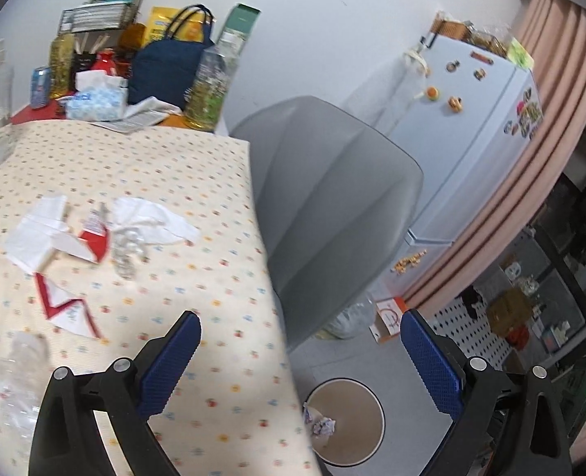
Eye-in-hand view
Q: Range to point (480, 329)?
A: Point (480, 329) sits about 173.8 centimetres away.
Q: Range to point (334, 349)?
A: Point (334, 349) sits about 109.6 centimetres away.
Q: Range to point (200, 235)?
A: Point (200, 235) sits about 29.2 centimetres away.
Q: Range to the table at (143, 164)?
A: The table at (143, 164) sits about 33.8 centimetres away.
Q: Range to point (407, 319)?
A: Point (407, 319) sits about 10.0 centimetres away.
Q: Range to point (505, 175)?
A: Point (505, 175) sits about 87.2 centimetres away.
